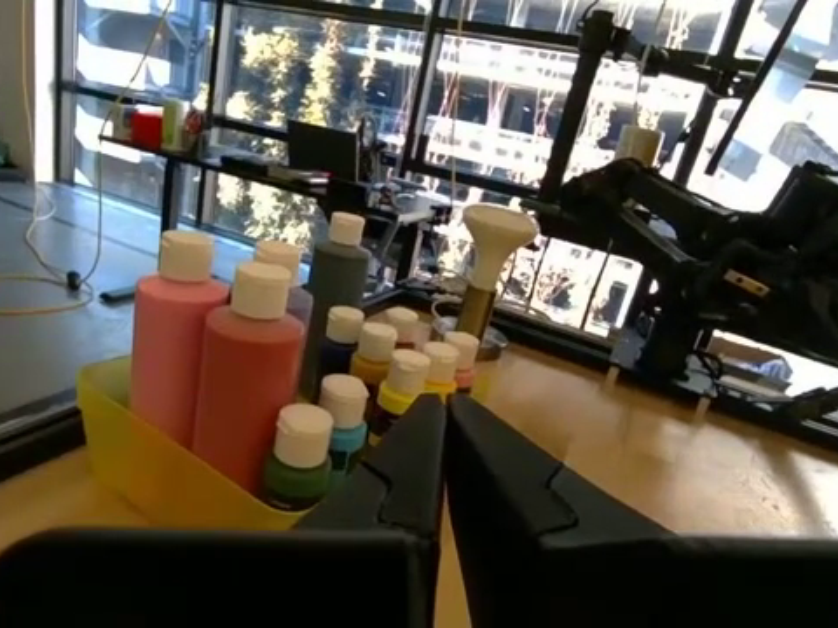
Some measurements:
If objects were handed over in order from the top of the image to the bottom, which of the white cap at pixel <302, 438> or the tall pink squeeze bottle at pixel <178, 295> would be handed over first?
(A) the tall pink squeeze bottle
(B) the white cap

A

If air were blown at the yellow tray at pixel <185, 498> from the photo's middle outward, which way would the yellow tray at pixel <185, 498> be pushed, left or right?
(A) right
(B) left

B

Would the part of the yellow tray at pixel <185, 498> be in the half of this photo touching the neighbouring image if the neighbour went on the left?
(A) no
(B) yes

B

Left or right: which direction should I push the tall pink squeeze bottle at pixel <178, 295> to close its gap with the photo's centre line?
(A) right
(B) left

A

